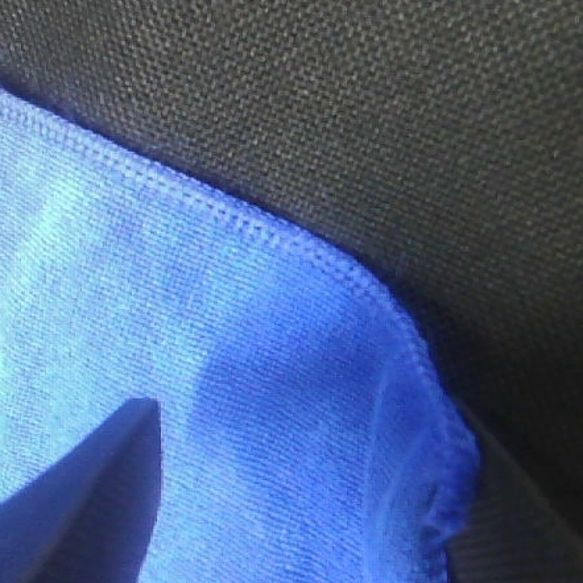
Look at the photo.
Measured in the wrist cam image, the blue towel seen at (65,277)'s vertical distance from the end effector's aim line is 23 millimeters up.
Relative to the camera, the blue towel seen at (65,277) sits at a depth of 135 millimeters.
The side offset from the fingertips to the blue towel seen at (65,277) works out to 48 millimeters to the left.
